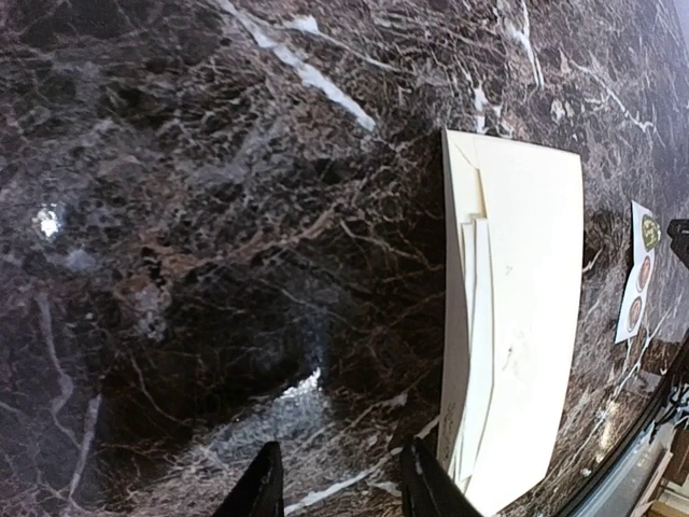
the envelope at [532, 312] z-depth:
16.4 centimeters
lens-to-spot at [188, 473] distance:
10.3 centimeters
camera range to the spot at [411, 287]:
13.2 centimeters
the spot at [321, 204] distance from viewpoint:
11.3 centimeters
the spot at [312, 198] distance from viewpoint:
11.1 centimeters
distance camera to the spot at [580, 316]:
19.5 centimeters
